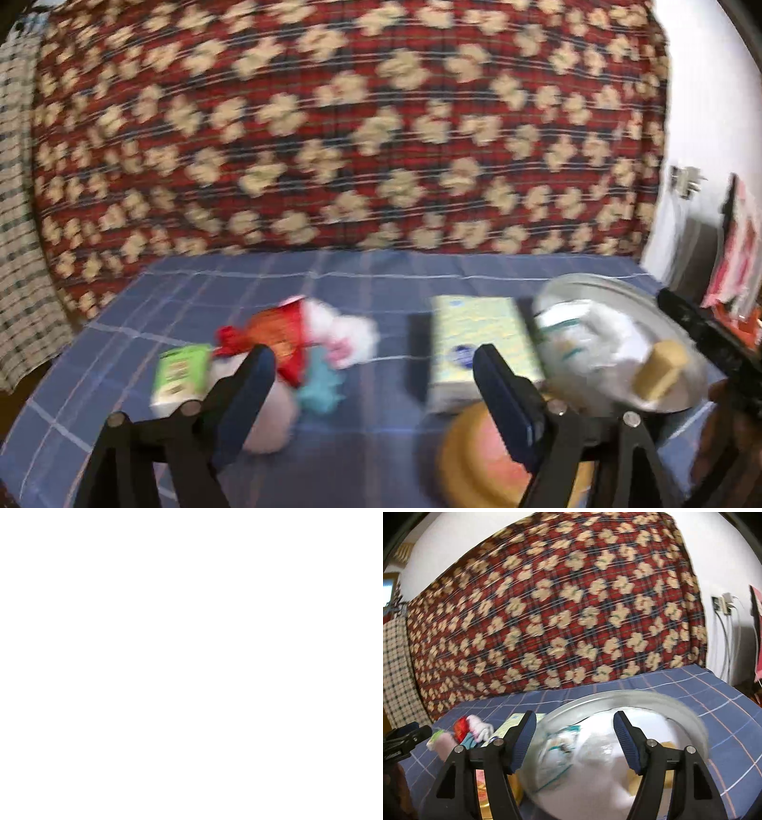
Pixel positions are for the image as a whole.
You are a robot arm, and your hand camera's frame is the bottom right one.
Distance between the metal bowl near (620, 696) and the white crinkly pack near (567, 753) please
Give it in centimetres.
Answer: 16.7 centimetres
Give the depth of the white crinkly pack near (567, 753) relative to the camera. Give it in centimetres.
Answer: 19.3 centimetres
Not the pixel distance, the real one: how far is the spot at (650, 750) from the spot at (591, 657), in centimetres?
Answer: 45.6 centimetres
